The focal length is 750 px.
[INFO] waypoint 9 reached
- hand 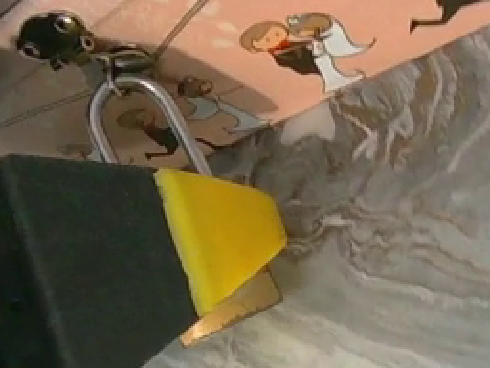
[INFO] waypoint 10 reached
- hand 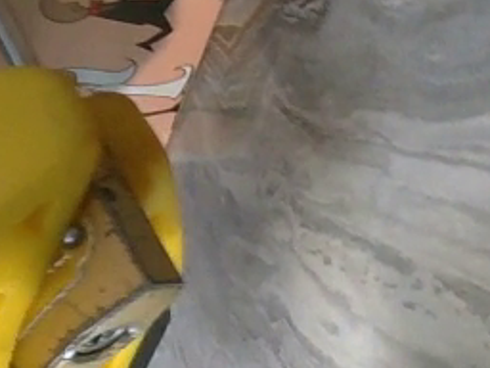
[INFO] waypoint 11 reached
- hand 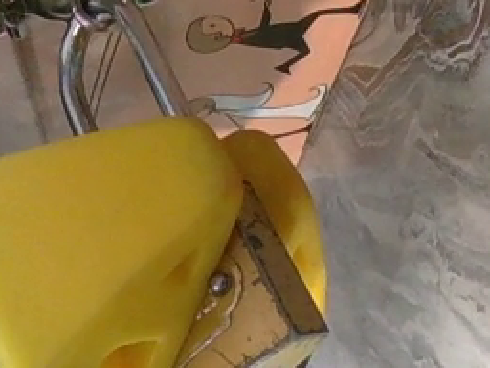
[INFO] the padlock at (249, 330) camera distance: 9.0 centimeters
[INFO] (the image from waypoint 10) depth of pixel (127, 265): 8.6 centimeters
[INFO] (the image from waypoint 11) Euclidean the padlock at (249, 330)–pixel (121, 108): 7.8 centimeters
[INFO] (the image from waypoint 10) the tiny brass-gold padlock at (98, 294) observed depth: 8.6 centimeters
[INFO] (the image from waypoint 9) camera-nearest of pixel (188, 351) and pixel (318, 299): Pixel (318, 299)
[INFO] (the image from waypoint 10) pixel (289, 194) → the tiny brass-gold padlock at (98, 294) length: 6.6 centimeters
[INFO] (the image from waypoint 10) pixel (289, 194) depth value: 14.5 centimeters
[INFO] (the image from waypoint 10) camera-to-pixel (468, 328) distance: 9.1 centimeters
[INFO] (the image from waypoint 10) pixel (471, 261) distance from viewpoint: 8.9 centimeters
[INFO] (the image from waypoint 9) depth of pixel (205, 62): 20.3 centimeters
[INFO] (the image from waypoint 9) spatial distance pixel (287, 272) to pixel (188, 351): 4.6 centimeters
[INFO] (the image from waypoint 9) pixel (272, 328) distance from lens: 21.6 centimeters
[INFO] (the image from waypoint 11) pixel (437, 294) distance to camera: 14.4 centimeters
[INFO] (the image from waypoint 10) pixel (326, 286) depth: 13.2 centimeters
